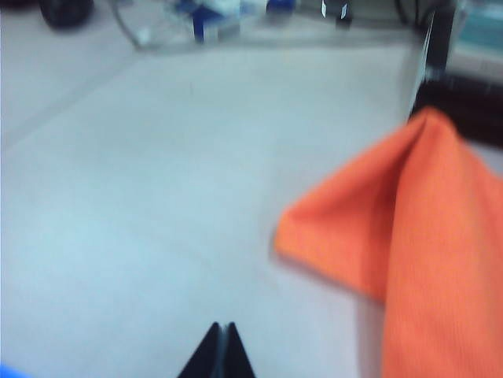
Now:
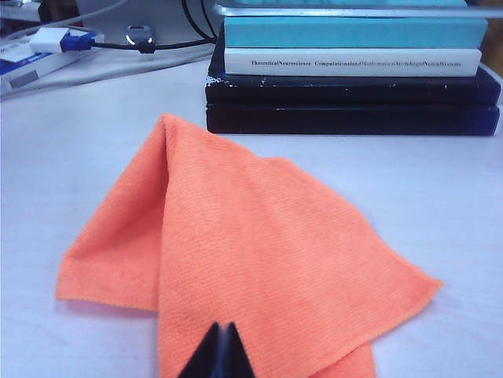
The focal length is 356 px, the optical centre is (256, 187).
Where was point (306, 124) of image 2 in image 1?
out of view
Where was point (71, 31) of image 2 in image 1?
out of view
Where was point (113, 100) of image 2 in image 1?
[308, 69]
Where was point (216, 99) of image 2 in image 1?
[428, 95]
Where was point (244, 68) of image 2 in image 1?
[470, 73]
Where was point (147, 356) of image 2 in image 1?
[351, 333]
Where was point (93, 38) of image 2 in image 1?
[295, 0]
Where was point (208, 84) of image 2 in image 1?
[426, 82]
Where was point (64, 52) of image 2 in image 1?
[266, 9]
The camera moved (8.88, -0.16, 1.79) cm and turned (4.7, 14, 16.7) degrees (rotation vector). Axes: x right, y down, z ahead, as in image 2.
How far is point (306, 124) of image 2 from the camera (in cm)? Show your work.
Same point in image 1: out of view, so can't triangulate
Estimated depth ≈ 36.3 cm
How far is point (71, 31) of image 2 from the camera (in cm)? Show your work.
Same point in image 1: out of view, so can't triangulate
Estimated depth ≈ 53.3 cm
